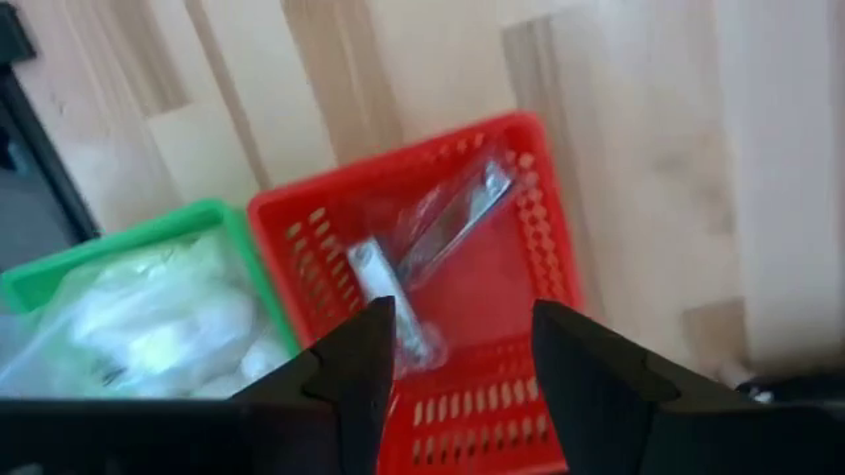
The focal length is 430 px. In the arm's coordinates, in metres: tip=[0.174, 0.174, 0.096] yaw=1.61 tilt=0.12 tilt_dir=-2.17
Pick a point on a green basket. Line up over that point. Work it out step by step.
Green basket: at (31, 283)
Spot straight below the gripper: (466, 227)
Offset right in the picture: about -0.182 m
Offset up in the picture: about -0.019 m
Picture right, in the arm's axes = (cos(yaw), sin(yaw)) = (cos(1.61), sin(1.61)) = (-0.039, 0.999)
Picture up, in the arm's axes = (-sin(yaw), cos(yaw)) = (-0.999, -0.039)
Move = offset right * picture right + offset up * picture up = -0.182 * (-0.039, 0.999) + (-0.019) * (-0.999, -0.039) = (0.026, -0.181) m
Target = tip + move = (0.174, 0.174) + (0.026, -0.181) = (0.200, -0.007) m
Distance to move = sqrt(0.026^2 + (-0.181)^2) = 0.183 m
Lined up before moving (within 0.02 m)? 0.183 >= 0.02, so no
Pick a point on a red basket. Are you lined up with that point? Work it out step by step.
Red basket: at (468, 426)
Spot straight below the gripper: (466, 227)
Offset right in the picture: about 0.003 m
Offset up in the picture: about -0.102 m
Picture right, in the arm's axes = (cos(yaw), sin(yaw)) = (cos(1.61), sin(1.61)) = (-0.039, 0.999)
Picture up, in the arm's axes = (-sin(yaw), cos(yaw)) = (-0.999, -0.039)
Move = offset right * picture right + offset up * picture up = 0.003 * (-0.039, 0.999) + (-0.102) * (-0.999, -0.039) = (0.102, 0.007) m
Target = tip + move = (0.174, 0.174) + (0.102, 0.007) = (0.276, 0.181) m
Distance to move = sqrt(0.102^2 + 0.007^2) = 0.102 m
Lined up (within 0.02 m)? 0.102 >= 0.02, so no
